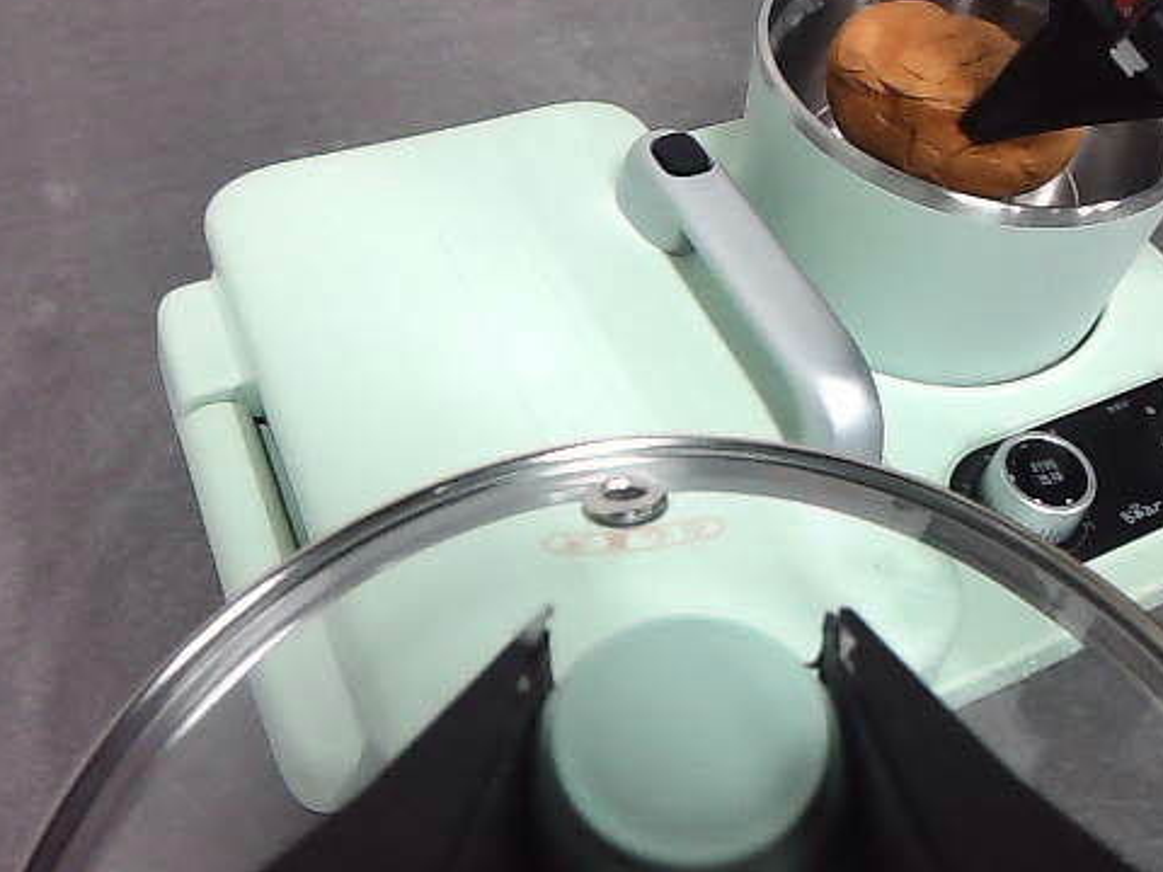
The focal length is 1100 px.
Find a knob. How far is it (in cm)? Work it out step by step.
Pixel: (1040, 480)
Edges: (993, 453), (1087, 508)
Size in pixels = sqrt((1087 - 993)^2 + (508 - 453)^2) = 109 px
True size: about 3.3 cm
Distance from the camera = focal length * true size / size in pixels = 1100 * 3.3 / 109 = 33.3 cm
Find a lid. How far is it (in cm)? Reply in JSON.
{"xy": [599, 536], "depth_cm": 18.4}
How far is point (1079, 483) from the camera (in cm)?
35.5
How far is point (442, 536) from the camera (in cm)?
18.0
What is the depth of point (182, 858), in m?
0.148
